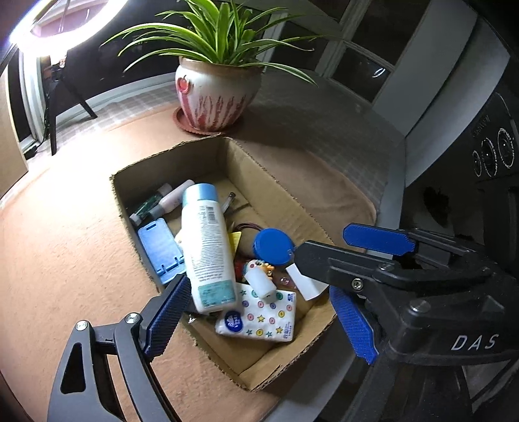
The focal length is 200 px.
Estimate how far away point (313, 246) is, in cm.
9.1
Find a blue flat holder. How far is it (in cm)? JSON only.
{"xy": [159, 248], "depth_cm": 21.8}
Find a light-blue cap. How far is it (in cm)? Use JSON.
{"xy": [200, 192], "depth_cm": 23.5}
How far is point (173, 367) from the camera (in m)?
0.162
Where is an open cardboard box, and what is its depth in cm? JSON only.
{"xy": [278, 192], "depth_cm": 26.6}
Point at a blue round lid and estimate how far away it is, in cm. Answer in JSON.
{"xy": [274, 244], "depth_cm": 25.4}
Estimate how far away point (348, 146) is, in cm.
55.0
